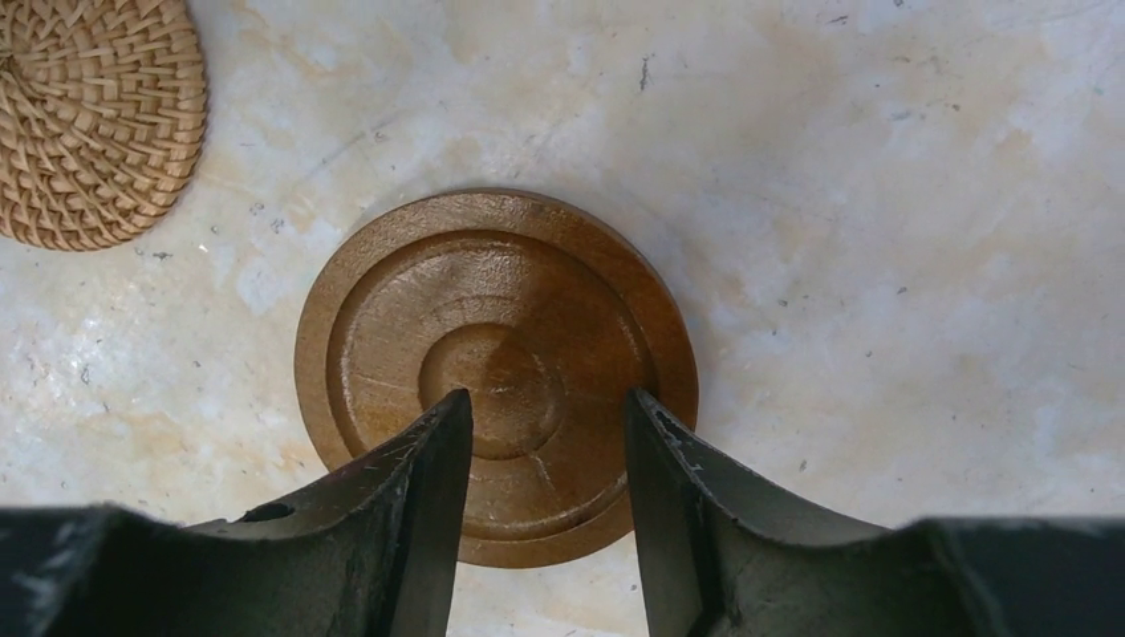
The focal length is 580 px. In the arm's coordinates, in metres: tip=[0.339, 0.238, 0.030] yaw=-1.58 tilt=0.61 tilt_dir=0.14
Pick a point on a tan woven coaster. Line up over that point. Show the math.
Tan woven coaster: pixel (104, 85)
Spot straight below the gripper: (551, 389)
Offset right in the image ≈ -0.116 m
Offset up in the image ≈ 0.078 m
Image right, in the arm's axes = (cos(yaw), sin(yaw)) = (cos(-1.58), sin(-1.58)) = (-0.009, -1.000)
Image up, in the arm's axes = (-sin(yaw), cos(yaw)) = (1.000, -0.009)
Move = offset right × image right + offset up × image up = -0.116 × (-0.009, -1.000) + 0.078 × (1.000, -0.009) = (0.079, 0.115) m
Goal = tip + move = (0.339, 0.238) + (0.079, 0.115) = (0.418, 0.353) m
Length of the move = √(0.079² + 0.115²) = 0.140 m
Lined up before the move (within 0.02 m)? 0.140 ≥ 0.02, so no
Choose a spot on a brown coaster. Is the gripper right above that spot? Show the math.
Brown coaster: pixel (486, 295)
Spot straight below the gripper: (551, 389)
Offset right in the image ≈ -0.017 m
Offset up in the image ≈ 0.026 m
Image right, in the arm's axes = (cos(yaw), sin(yaw)) = (cos(-1.58), sin(-1.58)) = (-0.009, -1.000)
Image up, in the arm's axes = (-sin(yaw), cos(yaw)) = (1.000, -0.009)
Move = offset right × image right + offset up × image up = -0.017 × (-0.009, -1.000) + 0.026 × (1.000, -0.009) = (0.026, 0.017) m
Goal = tip + move = (0.339, 0.238) + (0.026, 0.017) = (0.365, 0.255) m
Length of the move = √(0.026² + 0.017²) = 0.031 m
Lined up (within 0.02 m)? 0.031 ≥ 0.02, so no
